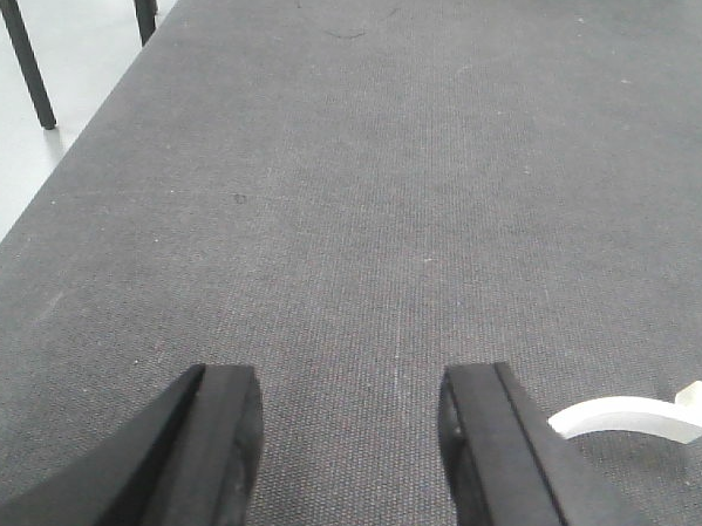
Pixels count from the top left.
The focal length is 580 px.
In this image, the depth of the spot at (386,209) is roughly 38.3 centimeters.
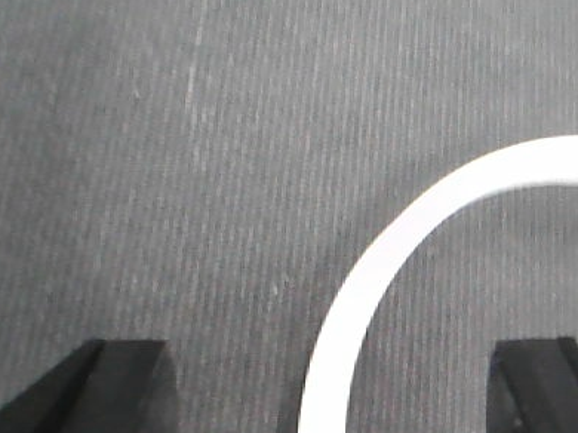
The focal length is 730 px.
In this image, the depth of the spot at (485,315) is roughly 19.4 centimeters.
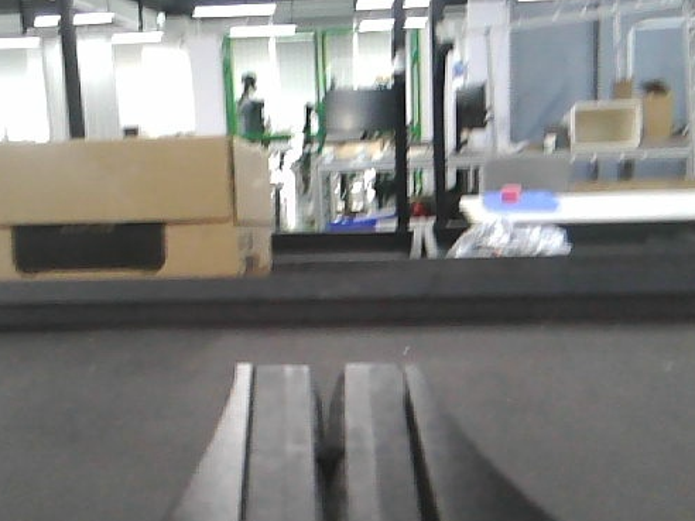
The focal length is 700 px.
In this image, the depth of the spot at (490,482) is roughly 8.7 centimeters.
